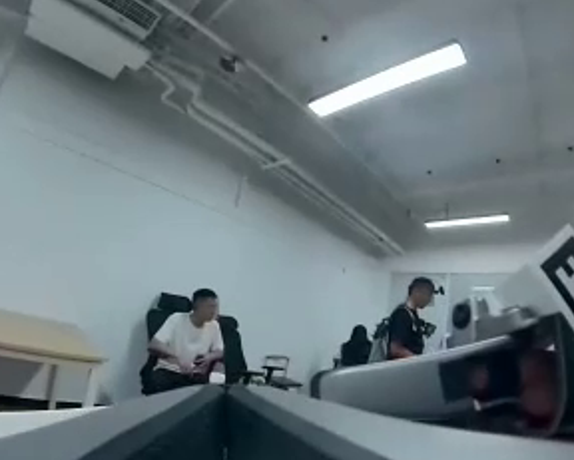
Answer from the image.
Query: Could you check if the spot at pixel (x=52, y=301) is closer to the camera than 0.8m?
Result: No
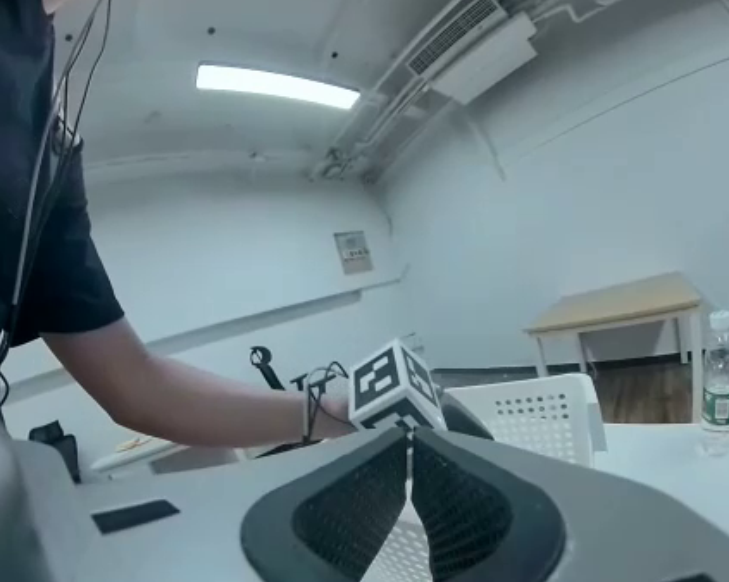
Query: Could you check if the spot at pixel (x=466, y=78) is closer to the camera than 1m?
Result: No
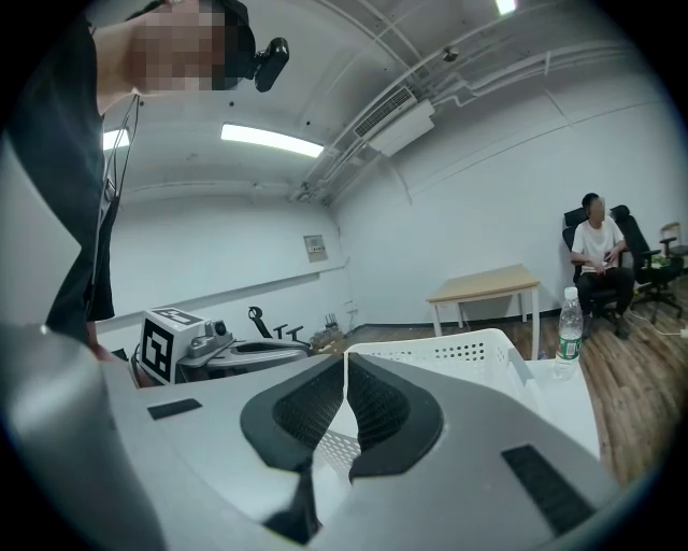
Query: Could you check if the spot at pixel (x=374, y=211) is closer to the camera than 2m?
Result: No
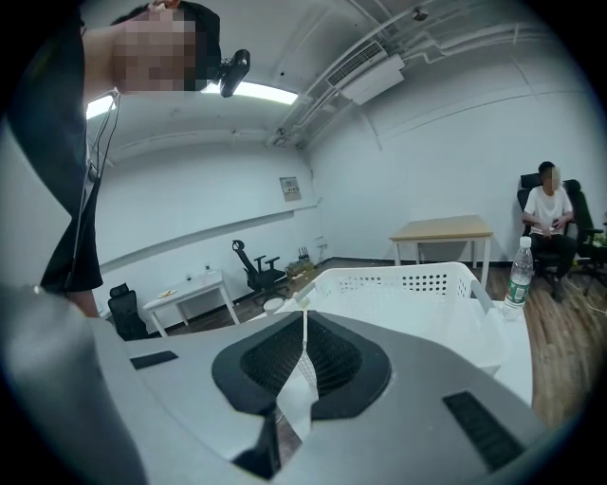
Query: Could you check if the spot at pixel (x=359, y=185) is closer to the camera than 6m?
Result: Yes
